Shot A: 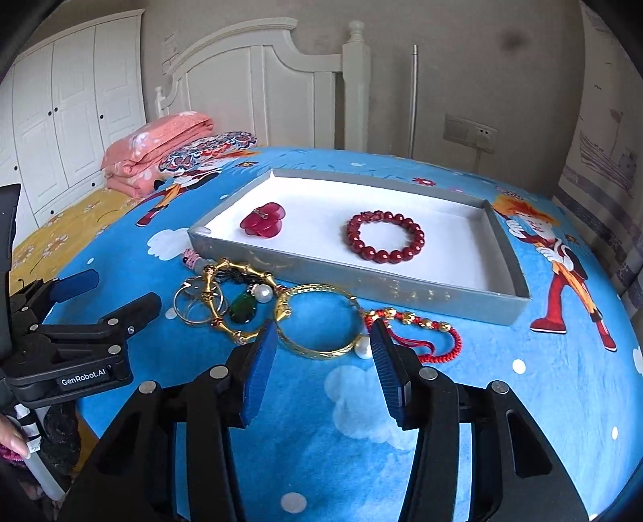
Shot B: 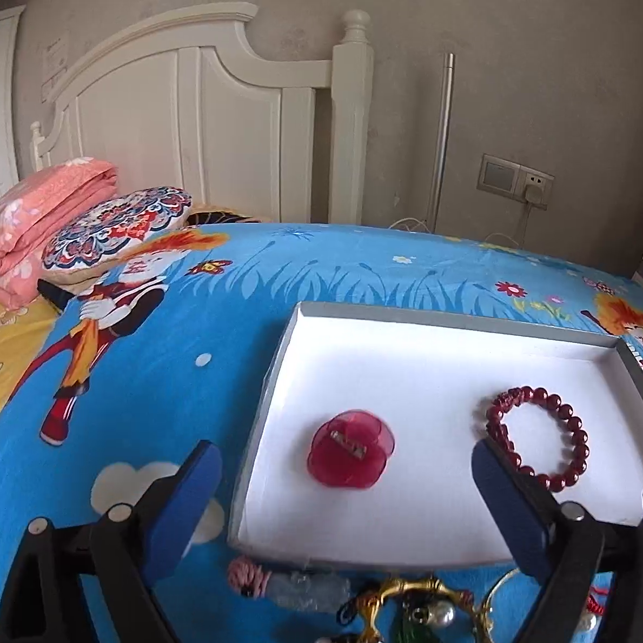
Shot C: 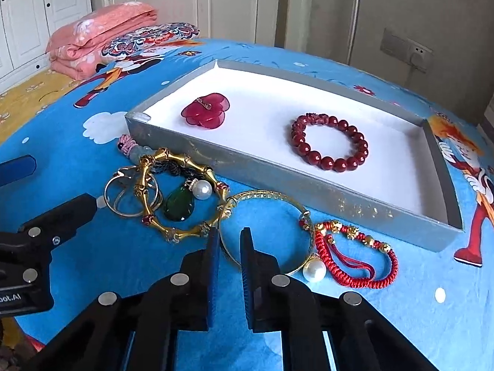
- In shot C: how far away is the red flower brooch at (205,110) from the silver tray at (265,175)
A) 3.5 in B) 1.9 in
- A
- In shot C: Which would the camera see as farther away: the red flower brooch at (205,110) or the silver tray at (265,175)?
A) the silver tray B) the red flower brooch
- B
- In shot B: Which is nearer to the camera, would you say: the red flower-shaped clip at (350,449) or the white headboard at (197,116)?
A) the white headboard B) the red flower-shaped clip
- B
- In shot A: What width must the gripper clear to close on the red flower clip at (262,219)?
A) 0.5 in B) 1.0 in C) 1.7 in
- C
